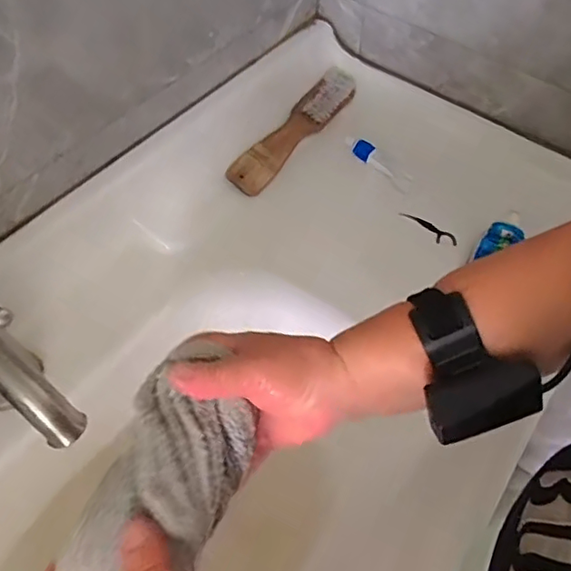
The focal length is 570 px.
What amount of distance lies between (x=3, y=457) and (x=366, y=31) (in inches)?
24.57

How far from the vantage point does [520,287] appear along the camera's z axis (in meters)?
0.353

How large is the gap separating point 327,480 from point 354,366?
0.200 metres

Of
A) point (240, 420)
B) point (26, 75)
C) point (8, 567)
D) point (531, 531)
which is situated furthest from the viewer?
point (8, 567)

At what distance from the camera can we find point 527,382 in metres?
0.333

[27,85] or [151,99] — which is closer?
[27,85]

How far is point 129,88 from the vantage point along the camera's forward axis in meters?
0.543

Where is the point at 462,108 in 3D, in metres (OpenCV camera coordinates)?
(0.218, -0.217, 0.671)

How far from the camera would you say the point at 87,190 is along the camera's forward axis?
1.905ft

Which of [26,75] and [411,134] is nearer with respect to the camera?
[26,75]

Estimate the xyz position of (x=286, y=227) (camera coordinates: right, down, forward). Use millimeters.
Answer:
(4, -69, 666)

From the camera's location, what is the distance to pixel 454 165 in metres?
0.649

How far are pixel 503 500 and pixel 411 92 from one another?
47.5 cm

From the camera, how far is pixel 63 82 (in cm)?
48.8

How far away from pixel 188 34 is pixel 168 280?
252 millimetres

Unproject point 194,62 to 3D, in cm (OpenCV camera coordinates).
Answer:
(-9.0, -23.1, 58.7)

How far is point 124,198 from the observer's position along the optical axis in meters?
0.598

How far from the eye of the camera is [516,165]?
2.068 ft

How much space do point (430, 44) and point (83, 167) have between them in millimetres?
409

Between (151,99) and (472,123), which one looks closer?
(151,99)

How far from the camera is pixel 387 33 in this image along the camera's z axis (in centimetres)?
66.8

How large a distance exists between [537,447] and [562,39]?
40.4 centimetres

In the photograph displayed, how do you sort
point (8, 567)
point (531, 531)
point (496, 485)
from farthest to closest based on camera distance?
point (8, 567) → point (496, 485) → point (531, 531)
